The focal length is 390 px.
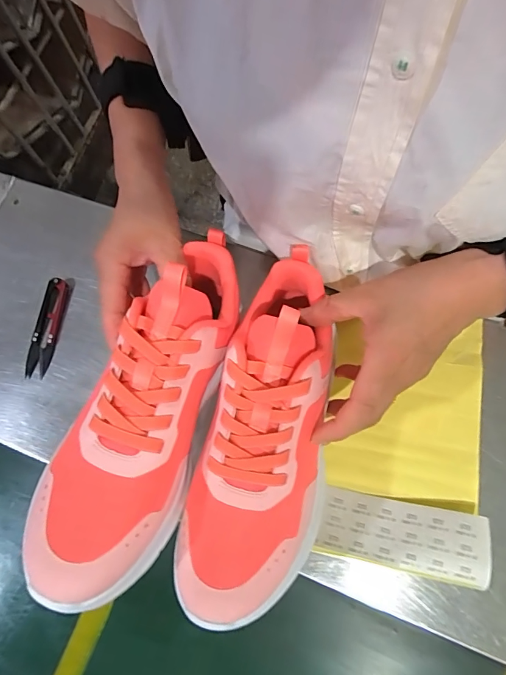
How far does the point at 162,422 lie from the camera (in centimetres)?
24.1

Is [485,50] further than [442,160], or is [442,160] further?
[442,160]

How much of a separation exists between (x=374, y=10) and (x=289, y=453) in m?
0.231

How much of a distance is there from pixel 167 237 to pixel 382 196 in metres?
0.161

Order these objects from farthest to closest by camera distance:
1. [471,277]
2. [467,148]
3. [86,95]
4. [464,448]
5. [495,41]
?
[86,95]
[464,448]
[471,277]
[467,148]
[495,41]

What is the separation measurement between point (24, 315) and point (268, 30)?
1.404ft

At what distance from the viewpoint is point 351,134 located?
0.632 ft

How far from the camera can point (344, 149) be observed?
0.199 meters

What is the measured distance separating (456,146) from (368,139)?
1.61 inches

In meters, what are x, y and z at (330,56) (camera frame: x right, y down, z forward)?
(0.035, -0.124, 0.173)

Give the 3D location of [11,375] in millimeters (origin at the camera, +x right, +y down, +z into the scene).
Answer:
(-283, 45, 464)

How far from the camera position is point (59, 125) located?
1.093 m

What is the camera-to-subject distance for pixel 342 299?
0.272 metres

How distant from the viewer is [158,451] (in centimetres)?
23.8

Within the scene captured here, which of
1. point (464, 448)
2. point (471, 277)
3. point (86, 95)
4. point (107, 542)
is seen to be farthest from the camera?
point (86, 95)

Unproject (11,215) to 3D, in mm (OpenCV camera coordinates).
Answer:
(-282, -142, 464)

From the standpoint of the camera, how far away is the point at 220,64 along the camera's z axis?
0.671 ft

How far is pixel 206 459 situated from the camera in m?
0.264

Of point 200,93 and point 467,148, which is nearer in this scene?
point 467,148

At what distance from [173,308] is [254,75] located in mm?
136

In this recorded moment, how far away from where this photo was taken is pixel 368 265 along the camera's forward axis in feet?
1.005
